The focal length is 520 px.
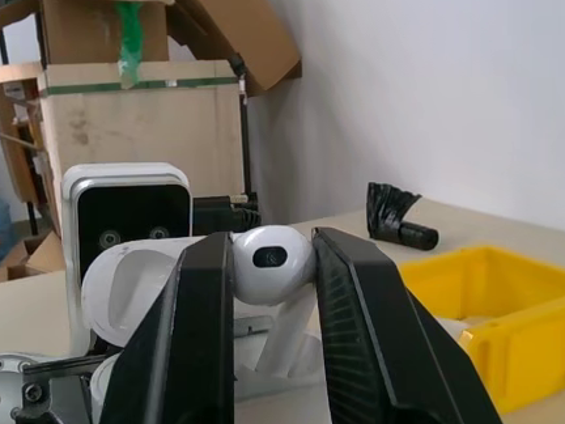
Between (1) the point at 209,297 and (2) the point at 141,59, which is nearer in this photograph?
(1) the point at 209,297

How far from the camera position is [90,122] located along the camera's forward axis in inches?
41.98

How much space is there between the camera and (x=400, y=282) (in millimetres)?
75

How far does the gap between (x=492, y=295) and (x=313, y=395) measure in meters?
0.440

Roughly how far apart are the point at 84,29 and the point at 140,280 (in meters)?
1.018

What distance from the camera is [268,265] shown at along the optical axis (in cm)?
9.6

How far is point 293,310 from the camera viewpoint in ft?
0.336

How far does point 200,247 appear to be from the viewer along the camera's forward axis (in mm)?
87

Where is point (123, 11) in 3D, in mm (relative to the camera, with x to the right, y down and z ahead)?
(-325, -410, 1033)

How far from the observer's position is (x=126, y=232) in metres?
0.195

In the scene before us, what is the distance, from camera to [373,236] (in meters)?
0.801

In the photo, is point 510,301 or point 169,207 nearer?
point 169,207

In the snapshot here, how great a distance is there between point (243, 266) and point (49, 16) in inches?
42.45

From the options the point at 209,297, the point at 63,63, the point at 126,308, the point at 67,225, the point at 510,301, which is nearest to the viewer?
the point at 209,297

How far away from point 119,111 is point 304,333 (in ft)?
3.531

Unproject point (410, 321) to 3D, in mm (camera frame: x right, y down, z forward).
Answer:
(17, 14, 69)

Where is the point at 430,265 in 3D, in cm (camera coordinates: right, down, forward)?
(13.1, 4.7, 46.8)

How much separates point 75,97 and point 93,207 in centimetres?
94.9

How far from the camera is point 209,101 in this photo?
1203 mm

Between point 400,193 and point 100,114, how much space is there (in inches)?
25.74

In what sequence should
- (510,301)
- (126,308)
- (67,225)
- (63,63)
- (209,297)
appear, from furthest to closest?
(63,63) → (510,301) → (67,225) → (126,308) → (209,297)

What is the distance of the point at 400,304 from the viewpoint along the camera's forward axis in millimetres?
71

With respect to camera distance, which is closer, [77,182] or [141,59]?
[77,182]
